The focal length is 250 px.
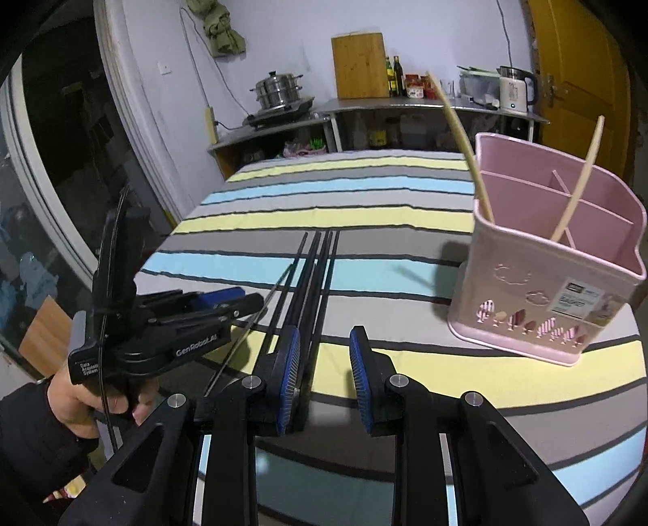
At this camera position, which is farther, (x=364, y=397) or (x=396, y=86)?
(x=396, y=86)

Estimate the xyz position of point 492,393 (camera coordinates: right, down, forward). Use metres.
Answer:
(0.127, 0.092, 0.137)

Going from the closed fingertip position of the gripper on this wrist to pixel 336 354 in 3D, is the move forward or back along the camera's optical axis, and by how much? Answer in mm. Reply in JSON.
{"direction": "forward", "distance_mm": 68}

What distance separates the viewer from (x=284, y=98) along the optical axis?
110.8cm

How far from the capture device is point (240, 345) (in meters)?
0.222

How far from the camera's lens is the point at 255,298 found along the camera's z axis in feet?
0.743

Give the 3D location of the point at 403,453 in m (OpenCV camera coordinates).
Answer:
(0.021, 0.046, 0.048)

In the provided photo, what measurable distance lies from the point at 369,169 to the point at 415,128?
3.603 ft

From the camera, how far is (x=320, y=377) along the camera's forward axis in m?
0.185

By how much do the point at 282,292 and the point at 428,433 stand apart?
0.221 metres

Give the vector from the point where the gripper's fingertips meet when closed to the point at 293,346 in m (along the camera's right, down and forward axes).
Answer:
(-0.013, -0.005, -0.028)

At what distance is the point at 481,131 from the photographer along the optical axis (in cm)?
105.2

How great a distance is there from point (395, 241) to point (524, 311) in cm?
16.9

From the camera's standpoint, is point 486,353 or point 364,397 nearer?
point 364,397

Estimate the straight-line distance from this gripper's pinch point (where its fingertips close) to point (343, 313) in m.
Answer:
0.097

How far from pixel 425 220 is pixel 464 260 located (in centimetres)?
8.2

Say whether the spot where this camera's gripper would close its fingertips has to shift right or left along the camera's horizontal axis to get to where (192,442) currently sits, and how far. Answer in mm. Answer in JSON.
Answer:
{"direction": "left", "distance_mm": 43}

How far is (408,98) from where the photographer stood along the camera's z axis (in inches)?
40.99

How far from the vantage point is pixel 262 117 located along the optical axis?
1092mm

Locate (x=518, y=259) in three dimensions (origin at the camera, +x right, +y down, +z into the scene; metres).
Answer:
(0.113, -0.007, 0.111)

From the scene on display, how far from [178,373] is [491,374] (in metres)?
0.287

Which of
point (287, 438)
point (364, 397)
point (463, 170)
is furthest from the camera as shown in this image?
point (463, 170)

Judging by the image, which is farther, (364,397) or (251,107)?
(251,107)

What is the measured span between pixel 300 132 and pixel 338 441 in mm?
1322

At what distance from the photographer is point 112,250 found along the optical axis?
10.4 centimetres

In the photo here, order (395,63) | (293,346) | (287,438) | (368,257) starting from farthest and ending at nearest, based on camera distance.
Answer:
(395,63)
(368,257)
(287,438)
(293,346)

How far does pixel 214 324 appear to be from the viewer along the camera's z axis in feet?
0.500
